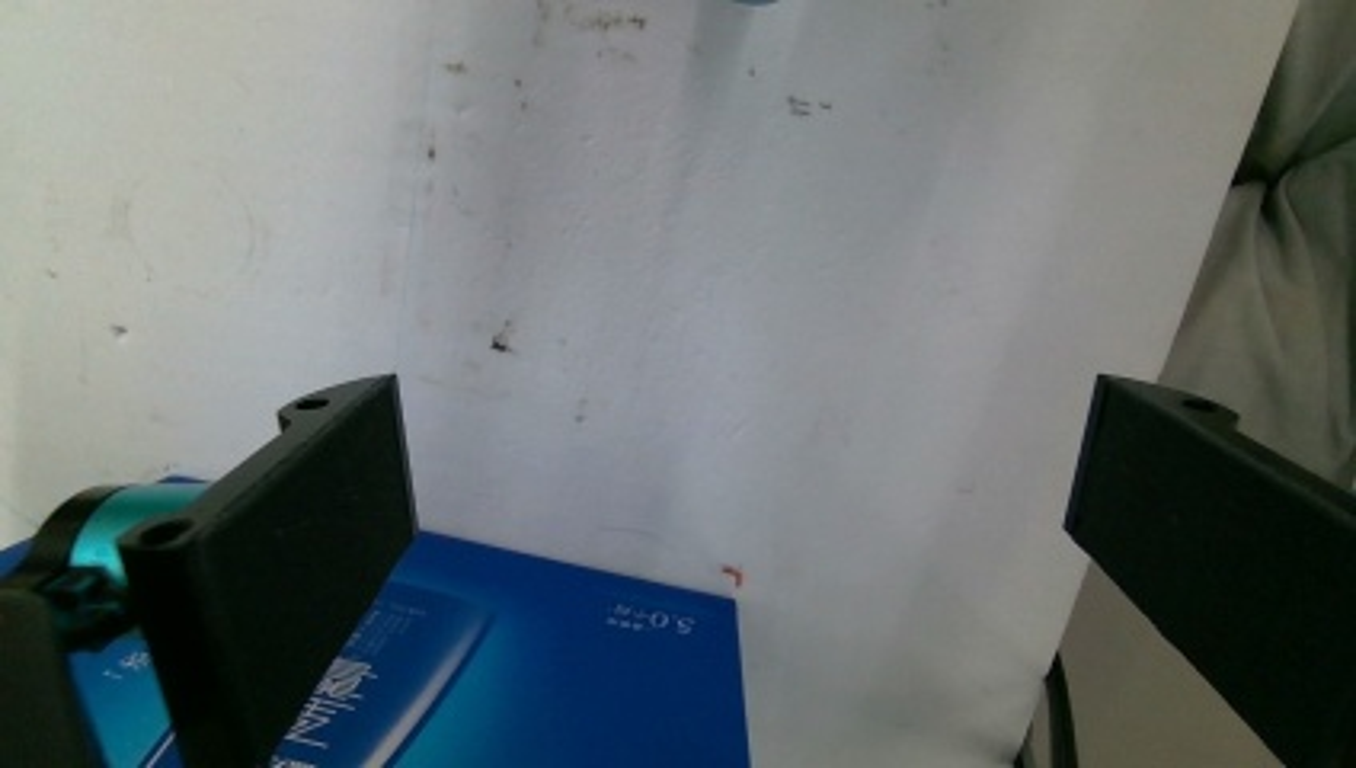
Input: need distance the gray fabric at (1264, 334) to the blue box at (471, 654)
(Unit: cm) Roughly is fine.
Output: About 43 cm
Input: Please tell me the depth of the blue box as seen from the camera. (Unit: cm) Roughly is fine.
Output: About 22 cm
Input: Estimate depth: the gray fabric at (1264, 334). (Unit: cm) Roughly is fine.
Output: About 38 cm
